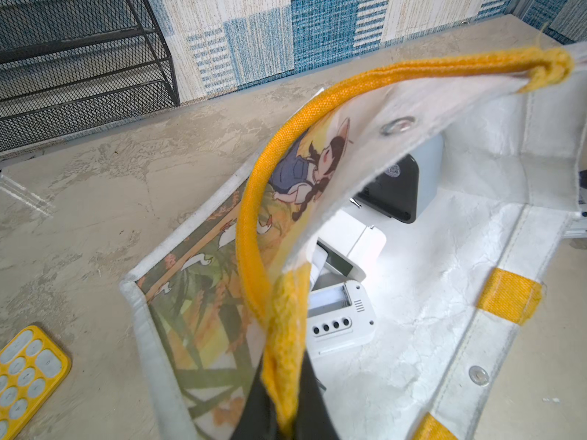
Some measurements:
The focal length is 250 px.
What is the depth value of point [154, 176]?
40.7cm
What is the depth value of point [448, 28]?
58.1cm
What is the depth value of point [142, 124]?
47.1cm
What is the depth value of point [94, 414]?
26.0cm
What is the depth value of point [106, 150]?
44.3cm
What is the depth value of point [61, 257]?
34.6cm
